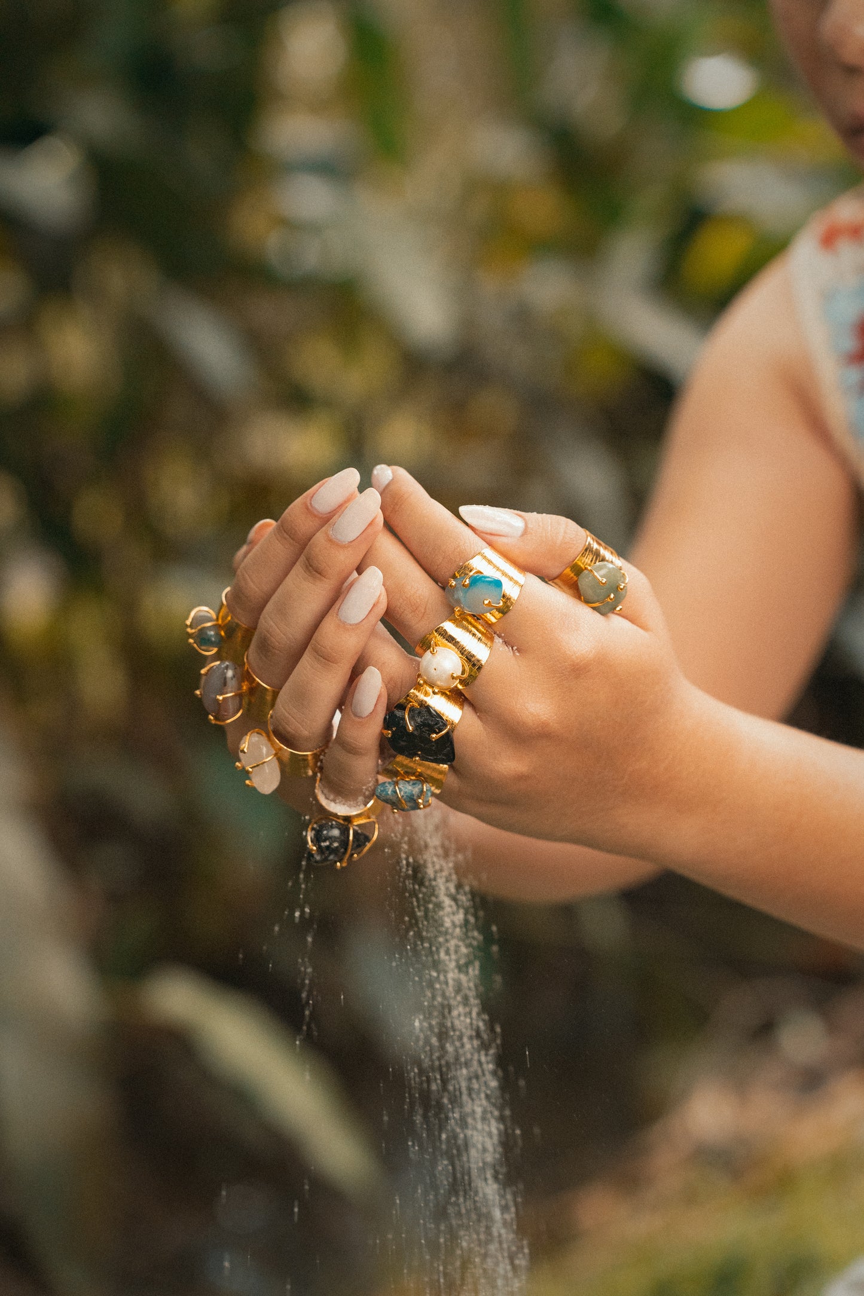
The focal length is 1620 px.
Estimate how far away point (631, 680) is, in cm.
46.9
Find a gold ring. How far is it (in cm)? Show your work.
Position in the image: (339, 834)
Endpoints: (306, 849), (376, 818)
Size in pixels = sqrt((376 - 306)^2 + (849 - 818)^2) = 77 px
True size: about 2.3 cm
Distance from the camera = focal length * true size / size in pixels = 1620 * 2.3 / 77 = 48.4 cm
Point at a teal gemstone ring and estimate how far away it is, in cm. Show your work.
Position in the image: (485, 586)
Endpoints: (449, 602), (521, 571)
Size in pixels = sqrt((521 - 449)^2 + (602 - 571)^2) = 78 px
True size: about 2.2 cm
Distance from the camera = focal length * true size / size in pixels = 1620 * 2.2 / 78 = 45.7 cm
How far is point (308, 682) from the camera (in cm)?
45.7
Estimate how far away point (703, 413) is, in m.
0.72
